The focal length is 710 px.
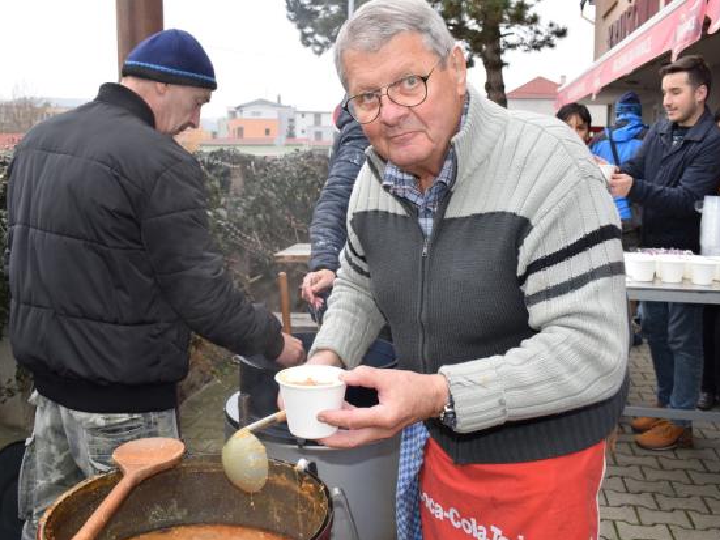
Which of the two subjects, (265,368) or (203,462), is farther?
(265,368)

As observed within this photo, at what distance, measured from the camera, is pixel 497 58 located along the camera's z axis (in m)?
18.7

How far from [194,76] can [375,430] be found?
1609 millimetres

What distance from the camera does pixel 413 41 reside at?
1.51 metres

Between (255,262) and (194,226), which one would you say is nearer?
(194,226)

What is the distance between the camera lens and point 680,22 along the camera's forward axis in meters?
6.17

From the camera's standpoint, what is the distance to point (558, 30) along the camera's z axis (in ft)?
63.9

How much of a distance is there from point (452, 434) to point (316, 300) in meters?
1.42

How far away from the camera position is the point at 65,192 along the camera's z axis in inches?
86.0

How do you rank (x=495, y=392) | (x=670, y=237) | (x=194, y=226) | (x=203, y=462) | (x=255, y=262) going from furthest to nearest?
1. (x=255, y=262)
2. (x=670, y=237)
3. (x=194, y=226)
4. (x=203, y=462)
5. (x=495, y=392)

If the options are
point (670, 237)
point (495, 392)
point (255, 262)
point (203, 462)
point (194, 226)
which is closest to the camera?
point (495, 392)

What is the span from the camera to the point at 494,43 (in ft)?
61.2

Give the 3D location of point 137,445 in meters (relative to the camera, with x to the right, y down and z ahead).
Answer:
(-0.52, 0.41, 1.65)

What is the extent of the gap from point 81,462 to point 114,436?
0.17 meters

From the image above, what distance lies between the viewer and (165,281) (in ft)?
7.48

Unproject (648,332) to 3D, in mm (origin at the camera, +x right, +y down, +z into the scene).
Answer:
(1972, 428, 4930)

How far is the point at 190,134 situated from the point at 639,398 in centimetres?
403

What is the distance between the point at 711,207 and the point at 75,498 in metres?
3.91

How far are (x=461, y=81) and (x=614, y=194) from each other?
2.57 meters

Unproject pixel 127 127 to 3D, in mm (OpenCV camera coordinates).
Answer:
(-756, -463, 2260)

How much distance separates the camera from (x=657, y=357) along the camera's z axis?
5.05 m

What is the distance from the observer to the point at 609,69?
9765 millimetres
